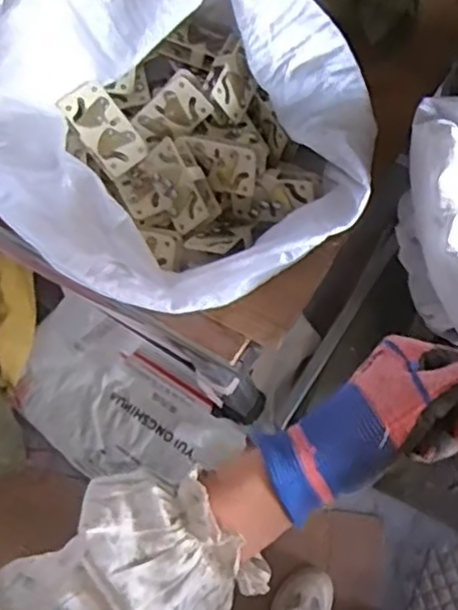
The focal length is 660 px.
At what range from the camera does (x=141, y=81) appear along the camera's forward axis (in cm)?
63.8

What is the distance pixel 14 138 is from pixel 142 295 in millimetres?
150

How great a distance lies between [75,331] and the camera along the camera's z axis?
1427 mm

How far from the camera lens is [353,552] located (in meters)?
1.31

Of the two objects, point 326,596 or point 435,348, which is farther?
point 326,596

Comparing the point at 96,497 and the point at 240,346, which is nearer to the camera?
the point at 96,497

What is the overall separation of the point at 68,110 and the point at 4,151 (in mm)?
108

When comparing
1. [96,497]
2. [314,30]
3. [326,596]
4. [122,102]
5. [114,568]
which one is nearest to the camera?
[114,568]

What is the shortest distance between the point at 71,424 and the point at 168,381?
0.966 ft

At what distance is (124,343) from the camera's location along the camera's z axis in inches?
53.65

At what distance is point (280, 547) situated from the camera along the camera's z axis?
1320 millimetres

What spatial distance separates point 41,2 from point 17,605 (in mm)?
427

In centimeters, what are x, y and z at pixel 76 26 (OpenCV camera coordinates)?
(-12.5, -23.0, 55.3)

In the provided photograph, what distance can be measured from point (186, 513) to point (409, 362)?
148mm

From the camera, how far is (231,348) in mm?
597

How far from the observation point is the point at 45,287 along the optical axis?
1405 mm

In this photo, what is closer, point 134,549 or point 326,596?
point 134,549

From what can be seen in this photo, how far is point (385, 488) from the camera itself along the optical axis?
1.34m

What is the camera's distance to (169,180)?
1.910ft

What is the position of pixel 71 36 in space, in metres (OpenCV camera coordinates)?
(-0.130, -0.223, 0.557)

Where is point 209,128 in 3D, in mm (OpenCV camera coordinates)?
(-18, -164, 611)

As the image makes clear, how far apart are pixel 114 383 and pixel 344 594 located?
0.65m

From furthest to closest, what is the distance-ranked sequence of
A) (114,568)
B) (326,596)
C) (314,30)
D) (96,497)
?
(326,596), (314,30), (96,497), (114,568)
